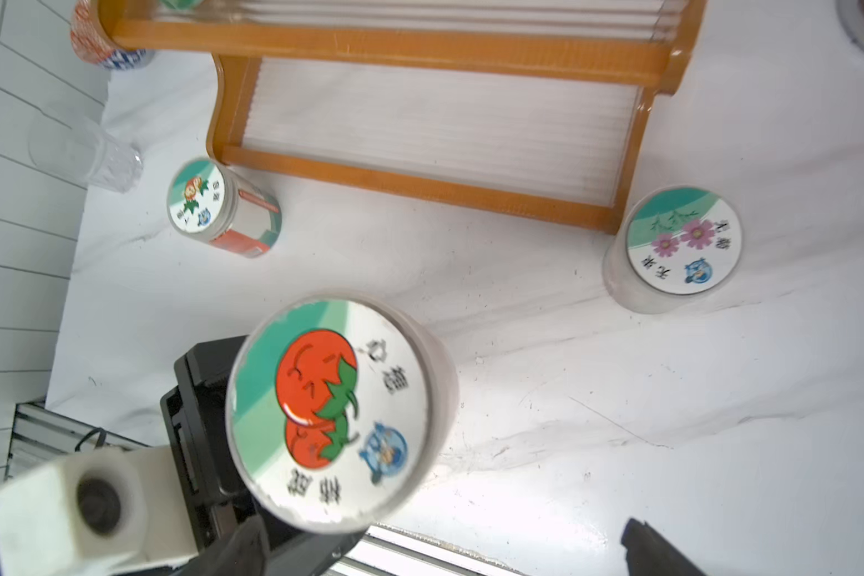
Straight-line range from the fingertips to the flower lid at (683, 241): 27.9cm.
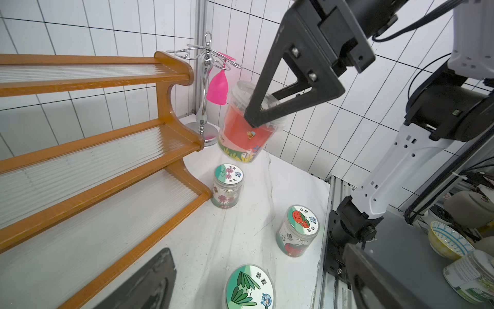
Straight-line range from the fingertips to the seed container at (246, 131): 11.7cm.
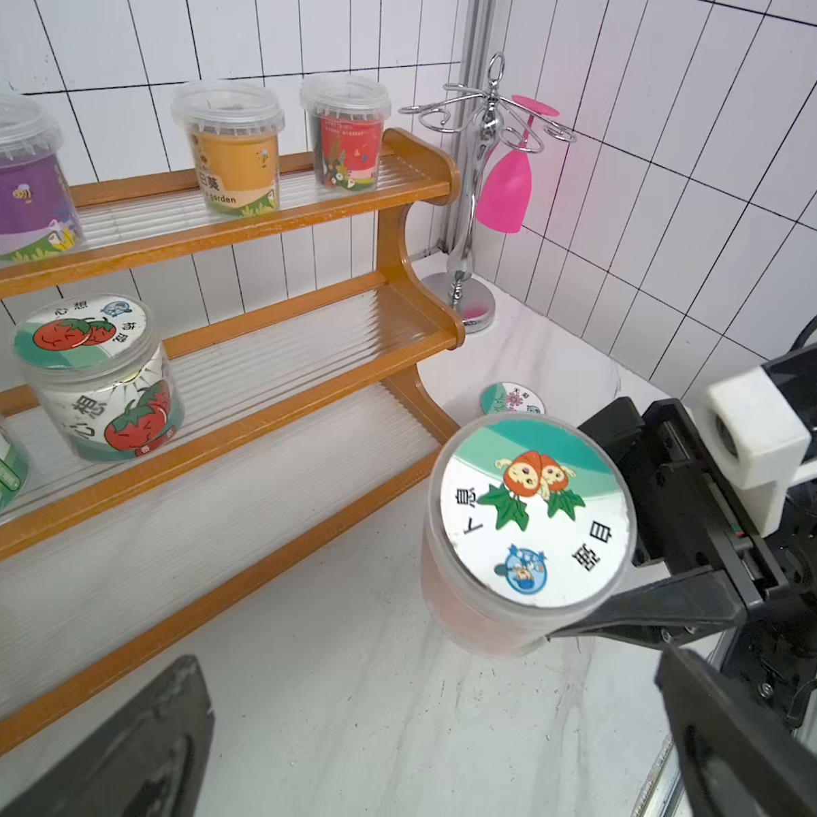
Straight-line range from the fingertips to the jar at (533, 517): 8.9cm.
